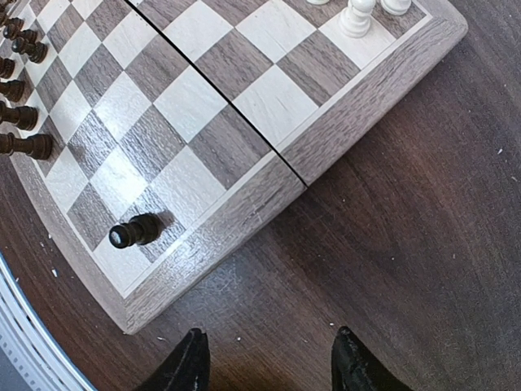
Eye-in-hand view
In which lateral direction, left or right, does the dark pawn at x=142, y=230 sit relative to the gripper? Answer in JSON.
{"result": "left"}
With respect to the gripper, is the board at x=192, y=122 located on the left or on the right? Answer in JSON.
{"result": "left"}
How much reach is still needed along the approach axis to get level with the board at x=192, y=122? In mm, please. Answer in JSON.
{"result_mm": 70}
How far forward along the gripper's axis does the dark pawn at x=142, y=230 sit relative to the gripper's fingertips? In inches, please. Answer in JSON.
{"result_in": 1.7}
